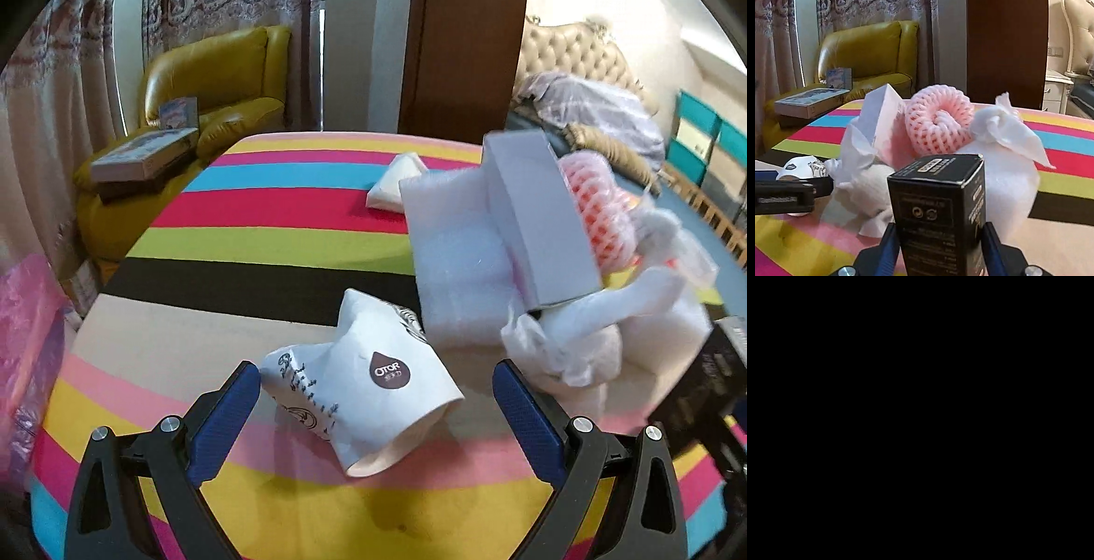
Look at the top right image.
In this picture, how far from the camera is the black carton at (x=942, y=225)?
0.3 feet
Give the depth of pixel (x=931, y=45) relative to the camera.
5.5 feet
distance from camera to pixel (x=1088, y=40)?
4.5 feet
